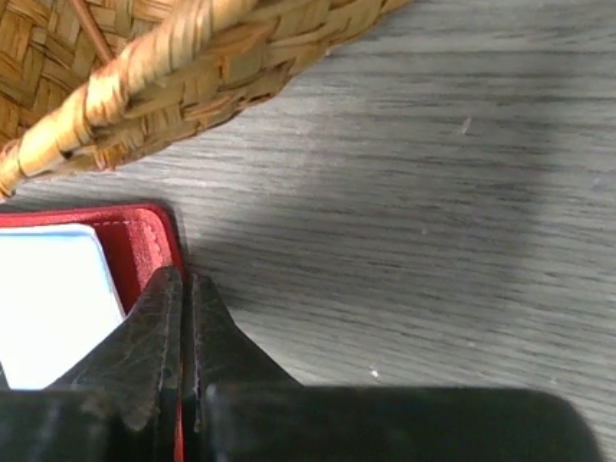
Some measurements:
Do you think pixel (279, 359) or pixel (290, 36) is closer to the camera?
pixel (290, 36)

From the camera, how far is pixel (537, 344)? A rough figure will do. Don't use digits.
twelve centimetres

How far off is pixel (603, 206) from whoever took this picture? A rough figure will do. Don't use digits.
eleven centimetres

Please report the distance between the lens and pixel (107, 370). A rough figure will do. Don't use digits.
eight centimetres

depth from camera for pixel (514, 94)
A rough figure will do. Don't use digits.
eleven centimetres

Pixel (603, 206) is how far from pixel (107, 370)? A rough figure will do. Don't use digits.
eight centimetres

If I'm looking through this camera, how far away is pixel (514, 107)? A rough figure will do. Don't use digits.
eleven centimetres

